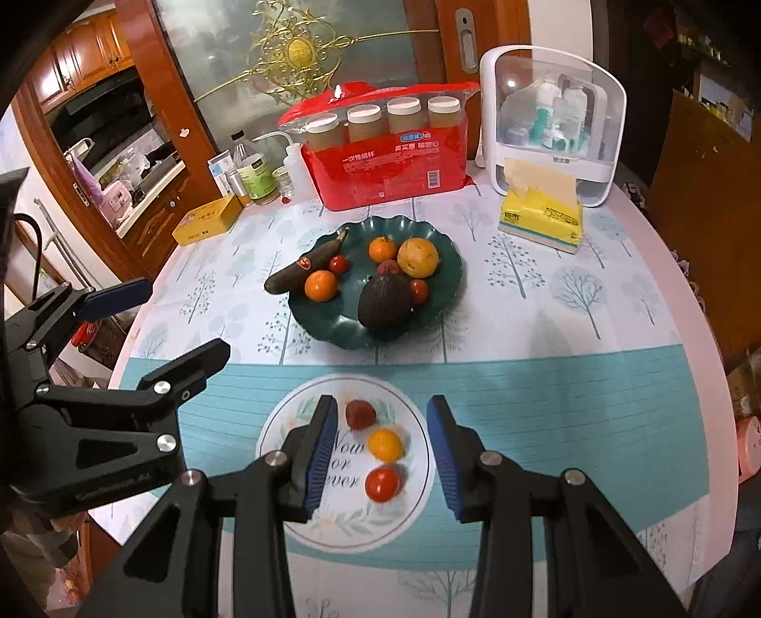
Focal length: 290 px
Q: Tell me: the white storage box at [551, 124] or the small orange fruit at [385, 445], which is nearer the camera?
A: small orange fruit
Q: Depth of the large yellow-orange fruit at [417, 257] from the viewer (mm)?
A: 357
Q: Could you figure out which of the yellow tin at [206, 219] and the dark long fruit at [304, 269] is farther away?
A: yellow tin
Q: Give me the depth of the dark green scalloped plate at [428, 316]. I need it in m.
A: 0.338
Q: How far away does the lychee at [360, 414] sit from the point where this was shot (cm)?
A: 28.2
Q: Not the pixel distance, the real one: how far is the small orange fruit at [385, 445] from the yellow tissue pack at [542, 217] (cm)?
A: 37.5
